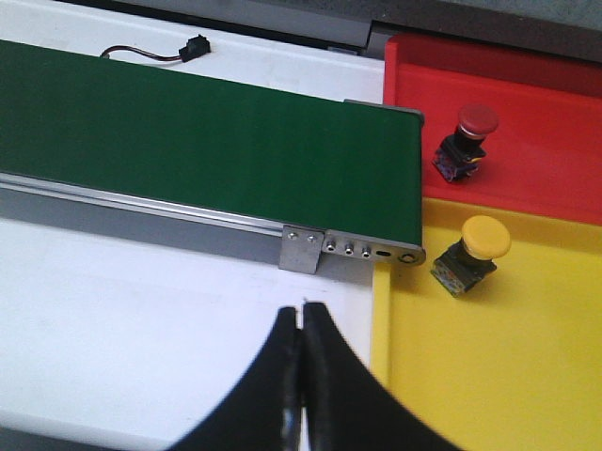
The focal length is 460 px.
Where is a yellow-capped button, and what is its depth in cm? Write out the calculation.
Location: (485, 237)
Edges: (480, 215), (492, 259)
Size in the image = √((492 − 480)² + (259 − 215)²) = 46 px
Actual size ≈ 3.7 cm
Depth = focal length × actual size / size in the image = 460 × 3.7 / 46 = 37.0 cm
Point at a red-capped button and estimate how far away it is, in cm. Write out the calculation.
Location: (480, 121)
Edges: (459, 119), (498, 119)
Size in the image = 498 − 459 = 39 px
Actual size ≈ 3.5 cm
Depth = focal length × actual size / size in the image = 460 × 3.5 / 39 = 41.3 cm
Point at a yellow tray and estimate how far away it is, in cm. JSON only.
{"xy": [496, 364], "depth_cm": 38.1}
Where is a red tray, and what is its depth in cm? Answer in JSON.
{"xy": [540, 168], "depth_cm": 51.1}
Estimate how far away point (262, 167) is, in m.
0.389
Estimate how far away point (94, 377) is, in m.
0.350
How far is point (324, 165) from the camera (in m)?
0.397
